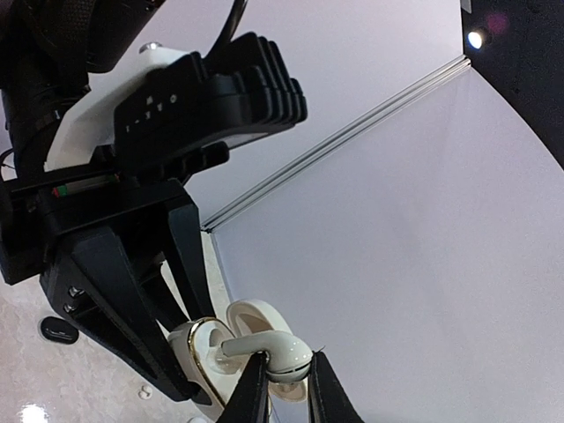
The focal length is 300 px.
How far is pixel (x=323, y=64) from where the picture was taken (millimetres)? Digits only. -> 583
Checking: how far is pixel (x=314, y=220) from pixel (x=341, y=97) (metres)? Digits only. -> 0.327
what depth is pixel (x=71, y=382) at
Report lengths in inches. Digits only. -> 13.0
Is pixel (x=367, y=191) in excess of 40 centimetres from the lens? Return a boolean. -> True
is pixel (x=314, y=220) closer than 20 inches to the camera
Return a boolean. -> False
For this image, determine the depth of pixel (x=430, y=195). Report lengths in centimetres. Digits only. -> 66.5
